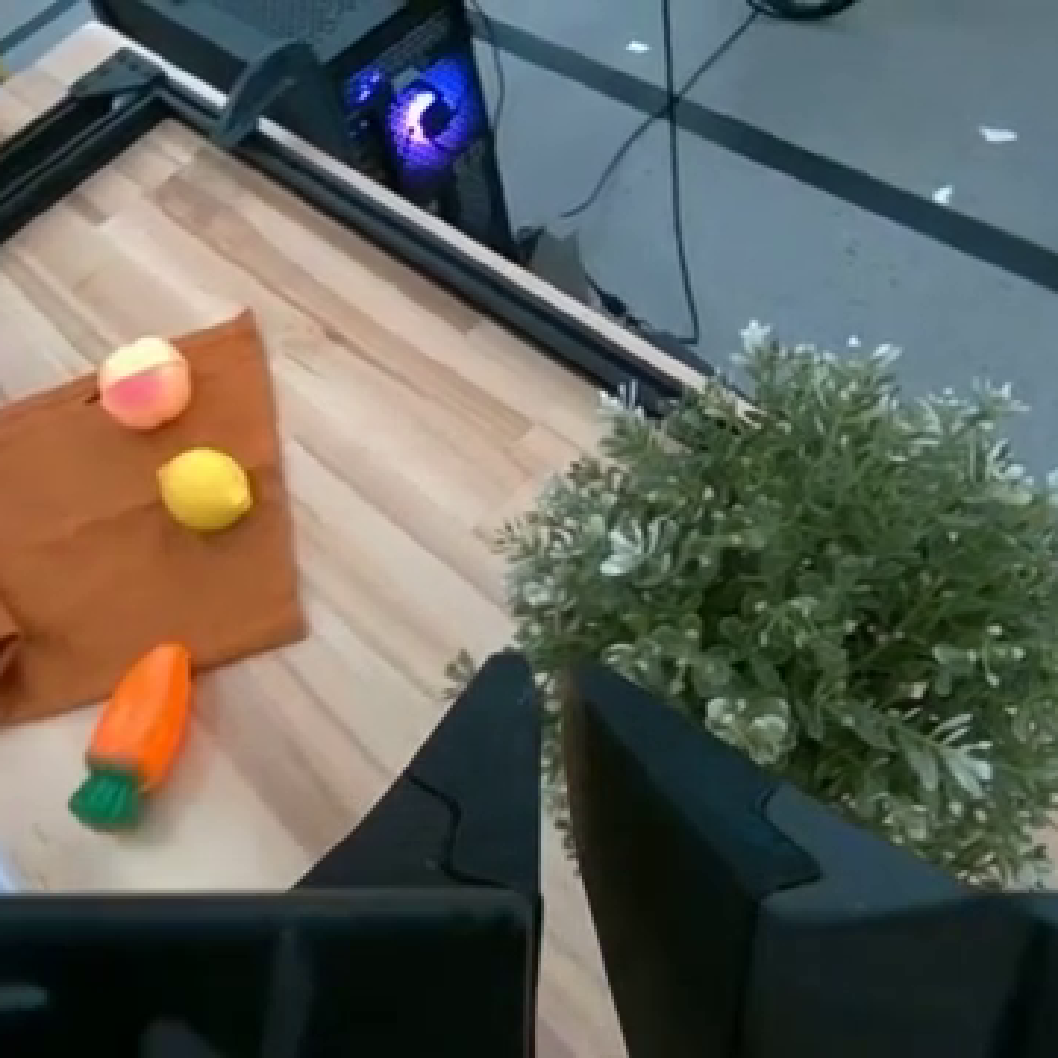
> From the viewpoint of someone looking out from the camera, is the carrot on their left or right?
left
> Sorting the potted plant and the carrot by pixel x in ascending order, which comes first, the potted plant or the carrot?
the carrot
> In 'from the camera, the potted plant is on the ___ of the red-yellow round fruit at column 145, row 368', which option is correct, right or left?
right
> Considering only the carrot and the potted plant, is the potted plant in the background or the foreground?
the foreground
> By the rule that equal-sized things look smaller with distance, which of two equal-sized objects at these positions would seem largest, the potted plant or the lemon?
the potted plant
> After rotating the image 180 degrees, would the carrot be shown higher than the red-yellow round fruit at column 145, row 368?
yes
